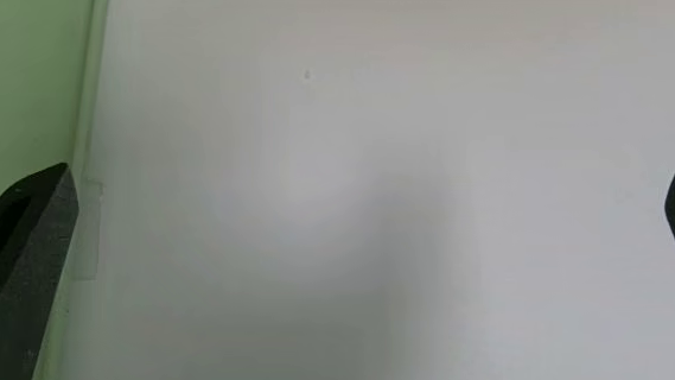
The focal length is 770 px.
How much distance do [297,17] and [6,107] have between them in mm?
99

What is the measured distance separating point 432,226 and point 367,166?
28 millimetres

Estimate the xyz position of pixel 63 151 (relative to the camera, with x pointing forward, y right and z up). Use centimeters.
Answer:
(23.8, -8.6, 1.2)

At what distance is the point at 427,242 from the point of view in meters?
0.239

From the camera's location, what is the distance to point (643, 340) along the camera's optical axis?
9.20 inches

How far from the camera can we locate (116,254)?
0.230 meters

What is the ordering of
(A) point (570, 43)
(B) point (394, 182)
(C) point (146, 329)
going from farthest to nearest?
(A) point (570, 43)
(B) point (394, 182)
(C) point (146, 329)

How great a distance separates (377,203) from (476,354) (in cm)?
5.4

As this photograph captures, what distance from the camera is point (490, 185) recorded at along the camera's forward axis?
246 millimetres

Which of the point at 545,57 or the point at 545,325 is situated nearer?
the point at 545,325

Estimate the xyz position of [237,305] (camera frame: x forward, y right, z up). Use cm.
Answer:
(22.8, -3.0, -3.5)

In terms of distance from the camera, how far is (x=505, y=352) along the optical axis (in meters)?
0.230

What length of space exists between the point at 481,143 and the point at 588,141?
0.035 metres

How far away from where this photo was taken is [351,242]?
23.7cm

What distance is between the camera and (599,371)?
23.0cm

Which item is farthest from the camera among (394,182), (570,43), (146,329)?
(570,43)

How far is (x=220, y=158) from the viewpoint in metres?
0.243

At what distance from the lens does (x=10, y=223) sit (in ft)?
0.323

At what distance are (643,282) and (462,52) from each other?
9.3 cm

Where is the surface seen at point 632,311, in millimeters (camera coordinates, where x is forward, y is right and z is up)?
(237, 89, -37)

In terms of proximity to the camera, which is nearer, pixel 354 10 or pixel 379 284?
pixel 379 284

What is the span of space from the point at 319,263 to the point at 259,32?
8.1 centimetres
